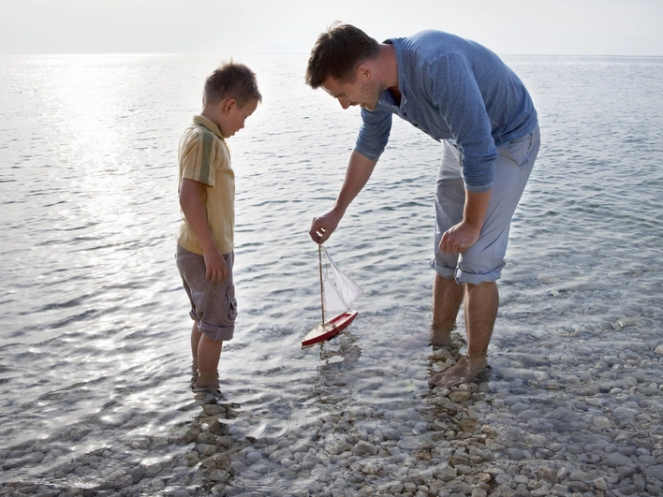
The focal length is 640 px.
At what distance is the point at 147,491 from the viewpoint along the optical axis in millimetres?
3427

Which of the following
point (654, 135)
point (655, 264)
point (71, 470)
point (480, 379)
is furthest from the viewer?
point (654, 135)

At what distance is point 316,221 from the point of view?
4614mm

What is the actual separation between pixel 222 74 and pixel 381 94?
96 cm

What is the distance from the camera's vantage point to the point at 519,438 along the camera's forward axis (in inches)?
151

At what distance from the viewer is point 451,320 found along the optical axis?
523cm

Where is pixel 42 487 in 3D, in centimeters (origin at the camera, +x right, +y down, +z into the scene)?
(-155, 128, 346)

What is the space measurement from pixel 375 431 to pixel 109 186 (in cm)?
887

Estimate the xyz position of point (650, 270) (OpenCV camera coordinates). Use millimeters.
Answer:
(3285, 222, 6623)

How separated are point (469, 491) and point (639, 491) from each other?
2.87ft

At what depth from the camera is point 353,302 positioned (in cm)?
591

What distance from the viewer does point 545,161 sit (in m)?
13.7

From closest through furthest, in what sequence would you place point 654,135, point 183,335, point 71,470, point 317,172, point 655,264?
point 71,470, point 183,335, point 655,264, point 317,172, point 654,135

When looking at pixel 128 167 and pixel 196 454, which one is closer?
pixel 196 454

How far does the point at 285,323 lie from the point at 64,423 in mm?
2045

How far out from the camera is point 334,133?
19.3m

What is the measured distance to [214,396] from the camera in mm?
4393

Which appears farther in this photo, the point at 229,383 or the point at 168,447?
the point at 229,383

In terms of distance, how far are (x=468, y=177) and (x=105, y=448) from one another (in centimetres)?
262

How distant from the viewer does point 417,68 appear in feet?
11.2

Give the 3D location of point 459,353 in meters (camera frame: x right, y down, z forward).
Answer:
(0.98, 0.80, 4.93)

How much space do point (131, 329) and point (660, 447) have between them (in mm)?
3996

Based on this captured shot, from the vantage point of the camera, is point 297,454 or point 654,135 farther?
point 654,135
